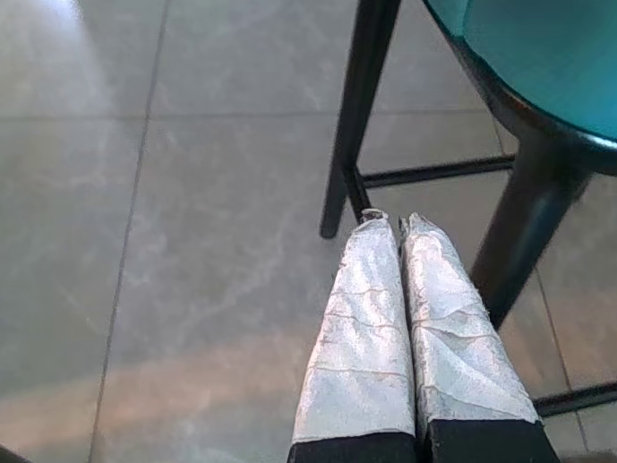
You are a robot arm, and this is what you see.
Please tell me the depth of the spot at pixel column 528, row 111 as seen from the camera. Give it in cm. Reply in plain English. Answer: I'd say 25.8 centimetres.
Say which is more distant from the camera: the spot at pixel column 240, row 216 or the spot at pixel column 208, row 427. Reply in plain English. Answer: The spot at pixel column 240, row 216, I'd say.
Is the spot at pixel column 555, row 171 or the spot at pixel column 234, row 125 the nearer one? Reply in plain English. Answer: The spot at pixel column 555, row 171, by the look of it.
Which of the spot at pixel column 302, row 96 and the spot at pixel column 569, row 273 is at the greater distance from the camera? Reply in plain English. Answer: the spot at pixel column 302, row 96
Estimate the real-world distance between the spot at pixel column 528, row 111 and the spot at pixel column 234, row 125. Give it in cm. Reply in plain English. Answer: I'd say 79.9 centimetres.
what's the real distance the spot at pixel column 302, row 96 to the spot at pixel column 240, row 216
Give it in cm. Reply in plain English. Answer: Straight line: 28.1 centimetres.
